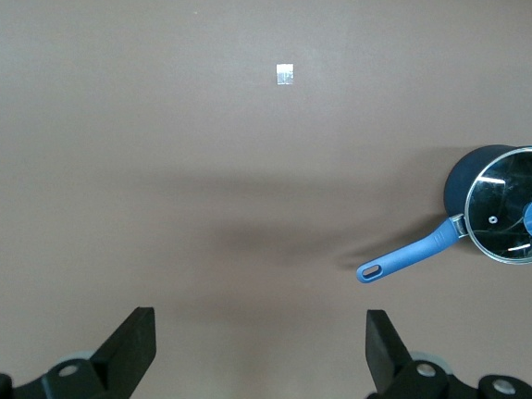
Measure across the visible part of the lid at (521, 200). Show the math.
True size ≈ 16.7 cm
Edge pixels: (521, 148), (521, 262)
Size in pixels = 262 − 148 = 114 px
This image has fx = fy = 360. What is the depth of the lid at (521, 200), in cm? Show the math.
Depth = focal length × true size ÷ size in pixels = 360 × 16.7 ÷ 114 = 52.7 cm
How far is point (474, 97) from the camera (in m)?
0.557
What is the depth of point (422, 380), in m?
0.100
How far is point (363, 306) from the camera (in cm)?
62.0
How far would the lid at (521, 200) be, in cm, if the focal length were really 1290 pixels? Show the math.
Depth = focal length × true size ÷ size in pixels = 1290 × 16.7 ÷ 114 = 189.0 cm
